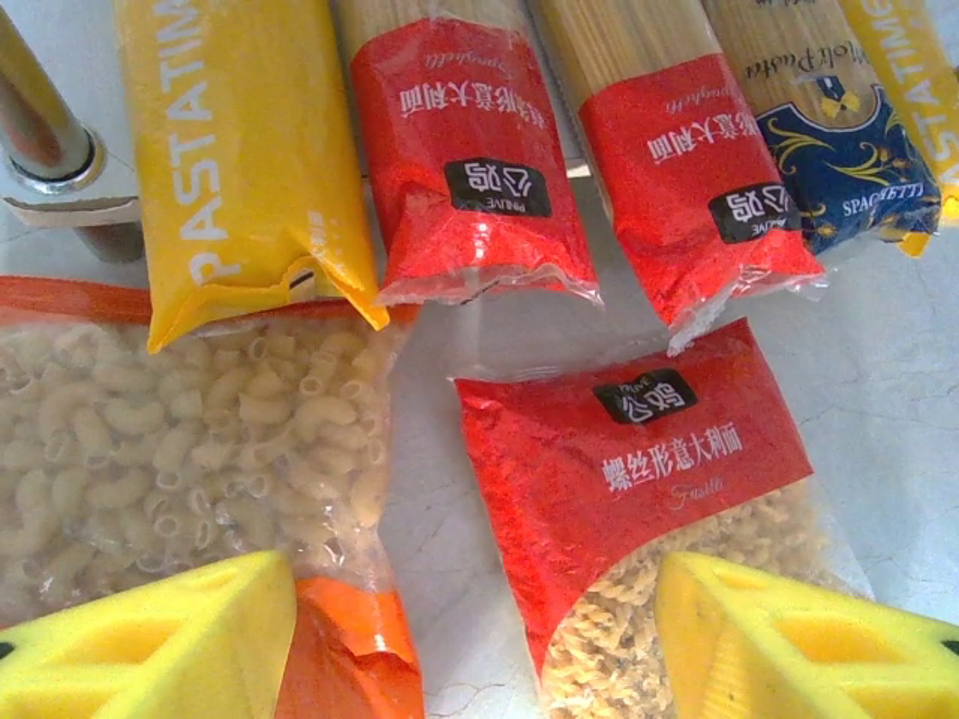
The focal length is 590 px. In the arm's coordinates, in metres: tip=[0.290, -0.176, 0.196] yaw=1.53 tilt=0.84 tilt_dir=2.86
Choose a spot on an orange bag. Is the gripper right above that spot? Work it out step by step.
Orange bag: pixel (150, 435)
Where the gripper would land: (379, 581)
Error right in the picture ≈ -0.082 m
Error up in the picture ≈ 0.048 m
Picture right, in the arm's axes = (cos(yaw), sin(yaw)) = (cos(1.53), sin(1.53)) = (0.041, 0.999)
Picture up, in the arm's axes = (-sin(yaw), cos(yaw)) = (-0.999, 0.041)
Move = error right · picture right + error up · picture up = -0.082 · (0.041, 0.999) + 0.048 · (-0.999, 0.041) = (-0.051, -0.080) m
Goal = tip + move = (0.290, -0.176) + (-0.051, -0.080) = (0.239, -0.256) m
Length of the move = √((-0.051)² + (-0.080)²) = 0.095 m
Lined up (within 0.02 m)? 0.095 ≥ 0.02, so no
